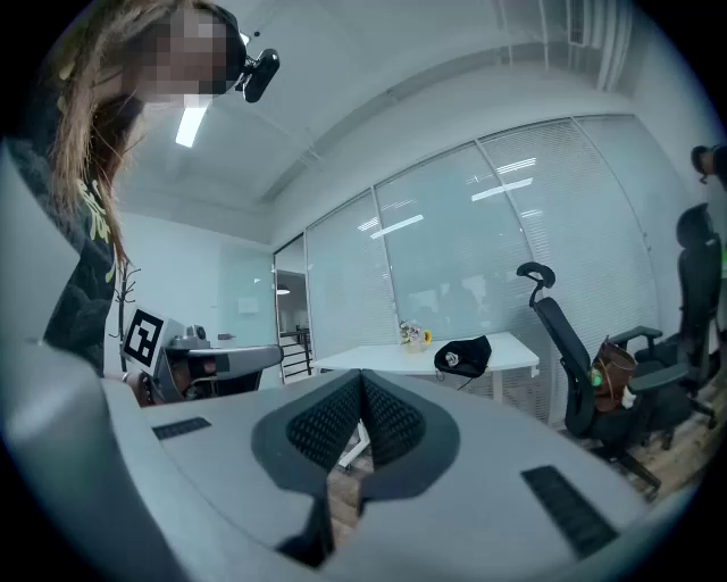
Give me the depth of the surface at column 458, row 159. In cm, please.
~118.8 cm
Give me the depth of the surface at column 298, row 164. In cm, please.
~235.1 cm
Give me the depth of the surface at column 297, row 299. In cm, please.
~243.8 cm
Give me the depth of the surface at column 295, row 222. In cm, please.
~241.3 cm
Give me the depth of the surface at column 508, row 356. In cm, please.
~54.8 cm
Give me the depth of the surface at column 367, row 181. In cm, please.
~171.5 cm
